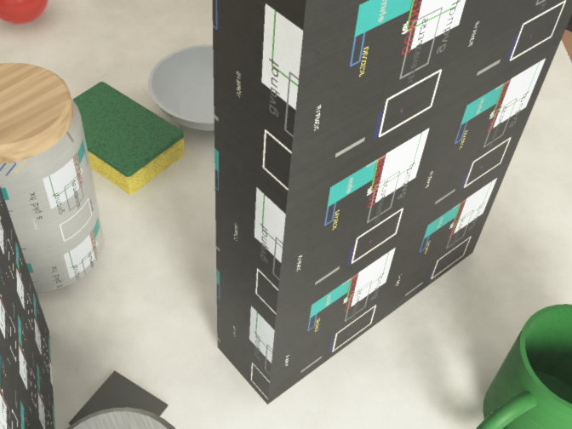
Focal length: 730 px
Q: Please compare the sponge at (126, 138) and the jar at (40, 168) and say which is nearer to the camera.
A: That's the jar.
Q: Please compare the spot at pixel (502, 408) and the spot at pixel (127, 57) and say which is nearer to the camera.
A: That's the spot at pixel (502, 408).
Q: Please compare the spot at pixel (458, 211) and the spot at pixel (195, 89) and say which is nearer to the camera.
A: That's the spot at pixel (458, 211).
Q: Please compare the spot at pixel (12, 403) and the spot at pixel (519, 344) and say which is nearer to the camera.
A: That's the spot at pixel (12, 403).
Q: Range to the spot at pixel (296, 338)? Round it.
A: 44 centimeters from the camera.
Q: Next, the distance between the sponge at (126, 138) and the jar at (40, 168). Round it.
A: About 17 centimeters apart.
